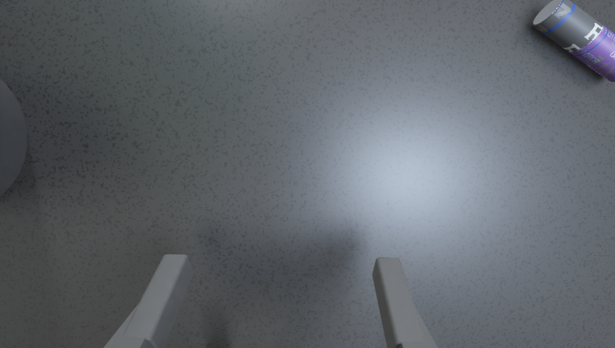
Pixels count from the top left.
Operator: How far does the hand have to reach forward to get level with the battery near [579, 35]? Roughly is fine.
Robot: 0.07 meters
Operator: closest to fingertips? pixel [365, 66] / pixel [9, 276]
Robot: pixel [365, 66]
Operator: How far does the hand need to go straight ahead to be even with pixel [238, 144]? Roughly is fine.
Robot: 0.05 meters
Operator: Is the battery near [579, 35] left or right of the robot hand?
Robot: right
Operator: What's the left-right separation from the fingertips to pixel [238, 144]? Roughly is fine.
Robot: 0.02 meters to the left
